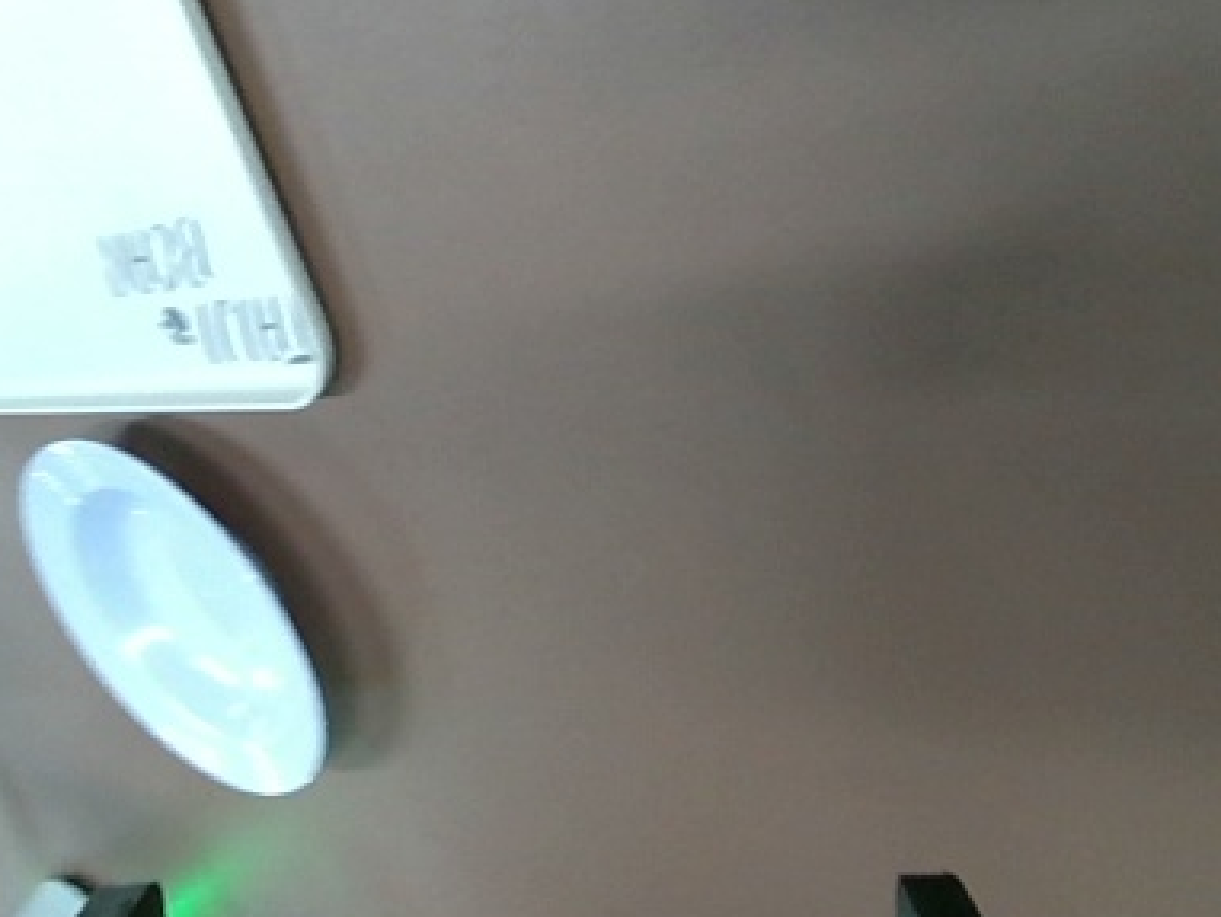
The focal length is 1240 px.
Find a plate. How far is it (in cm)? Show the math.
Pixel: (174, 615)
Edges: (36, 452), (310, 781)
Span in pixels = sqrt((310 - 36)^2 + (781 - 452)^2) = 428 px
Actual span: about 22.0 cm
Distance from the camera = focal length * actual span / span in pixels = 1240 * 22.0 / 428 = 63.7 cm
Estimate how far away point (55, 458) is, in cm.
62.5
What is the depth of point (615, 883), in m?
0.576
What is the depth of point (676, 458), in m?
0.431
